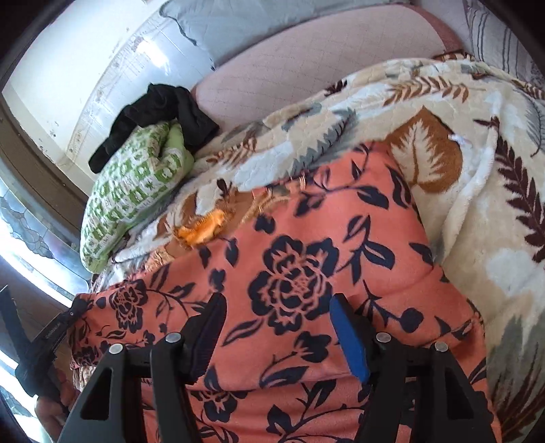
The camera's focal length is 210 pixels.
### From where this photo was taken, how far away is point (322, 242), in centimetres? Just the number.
14.4

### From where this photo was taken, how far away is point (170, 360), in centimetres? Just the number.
6.0

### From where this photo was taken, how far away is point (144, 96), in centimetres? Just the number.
38.3

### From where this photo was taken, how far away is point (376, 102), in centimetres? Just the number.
25.3

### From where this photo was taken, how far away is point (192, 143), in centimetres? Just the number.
43.0

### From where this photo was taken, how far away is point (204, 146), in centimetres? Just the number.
43.8

